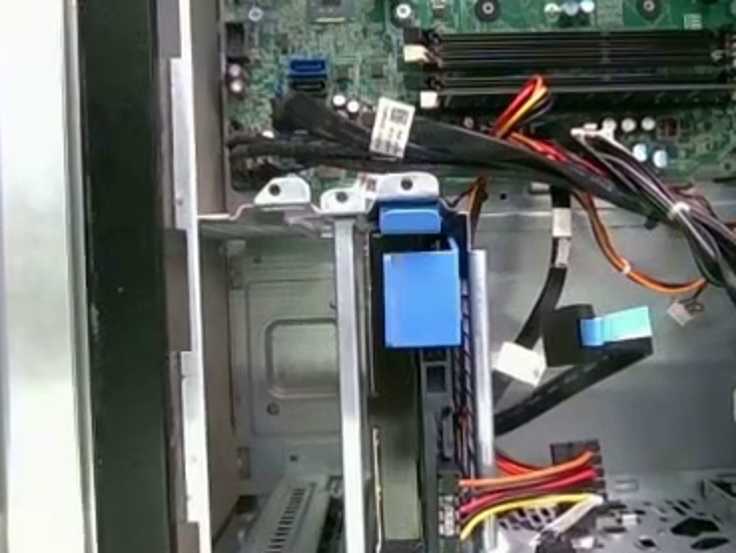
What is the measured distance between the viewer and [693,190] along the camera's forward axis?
36.1 cm

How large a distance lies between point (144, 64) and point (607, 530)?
0.845 ft

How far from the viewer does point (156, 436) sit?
20.4 centimetres

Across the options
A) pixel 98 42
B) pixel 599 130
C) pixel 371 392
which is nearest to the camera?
pixel 98 42

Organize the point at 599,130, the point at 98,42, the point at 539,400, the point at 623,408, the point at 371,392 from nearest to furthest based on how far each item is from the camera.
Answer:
the point at 98,42, the point at 371,392, the point at 539,400, the point at 599,130, the point at 623,408

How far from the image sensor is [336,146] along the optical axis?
11.77 inches

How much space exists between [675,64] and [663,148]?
0.038 meters

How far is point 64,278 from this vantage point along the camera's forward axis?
1.238ft

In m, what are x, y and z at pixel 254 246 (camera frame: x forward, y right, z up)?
(0.371, -0.052, 0.014)

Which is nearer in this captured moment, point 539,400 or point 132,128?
point 132,128

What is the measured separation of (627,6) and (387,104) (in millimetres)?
149

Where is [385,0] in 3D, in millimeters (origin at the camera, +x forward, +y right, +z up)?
(355, 8, 124)

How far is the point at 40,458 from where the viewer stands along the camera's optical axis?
14.98 inches

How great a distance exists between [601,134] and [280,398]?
0.186 m

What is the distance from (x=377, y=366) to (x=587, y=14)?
217 mm

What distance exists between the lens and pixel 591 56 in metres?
0.347

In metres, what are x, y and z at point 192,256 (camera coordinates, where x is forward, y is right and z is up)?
(0.209, -0.045, 0.005)

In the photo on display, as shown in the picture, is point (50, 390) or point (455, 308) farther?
point (50, 390)

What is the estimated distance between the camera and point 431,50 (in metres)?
0.342

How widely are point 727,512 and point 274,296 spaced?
22.4cm

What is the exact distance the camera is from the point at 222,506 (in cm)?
31.8

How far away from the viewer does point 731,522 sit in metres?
0.325

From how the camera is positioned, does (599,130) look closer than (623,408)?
Yes
